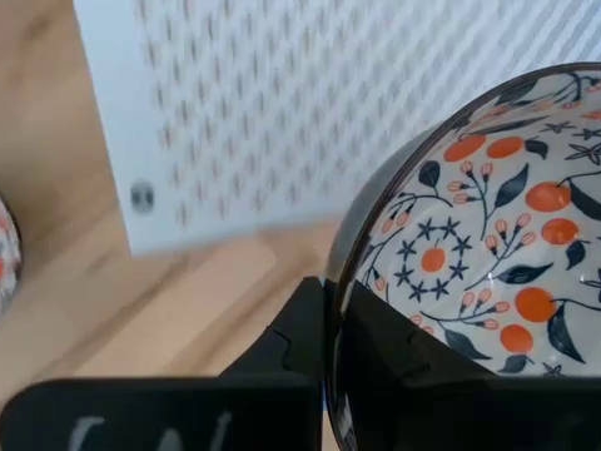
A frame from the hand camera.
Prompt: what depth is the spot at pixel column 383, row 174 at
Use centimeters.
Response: 9

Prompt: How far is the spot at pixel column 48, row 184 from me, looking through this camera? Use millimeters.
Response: 268

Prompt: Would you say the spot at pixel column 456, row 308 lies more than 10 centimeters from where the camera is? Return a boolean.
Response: true

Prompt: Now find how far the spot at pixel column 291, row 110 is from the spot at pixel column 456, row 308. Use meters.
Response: 0.10

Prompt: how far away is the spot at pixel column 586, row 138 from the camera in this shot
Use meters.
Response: 0.12

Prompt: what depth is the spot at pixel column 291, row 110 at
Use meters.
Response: 0.18

